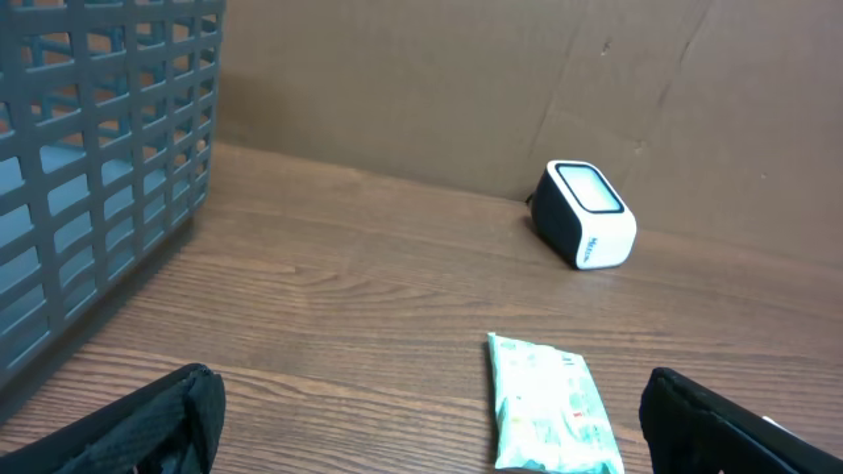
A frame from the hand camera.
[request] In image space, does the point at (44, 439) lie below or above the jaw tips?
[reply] Below.
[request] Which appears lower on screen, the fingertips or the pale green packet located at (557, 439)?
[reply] The pale green packet located at (557, 439).
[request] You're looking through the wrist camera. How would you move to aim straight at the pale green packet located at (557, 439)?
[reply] Right 3.3 inches; down 6.0 inches.
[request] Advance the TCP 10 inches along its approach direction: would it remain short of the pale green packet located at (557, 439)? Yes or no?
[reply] No.
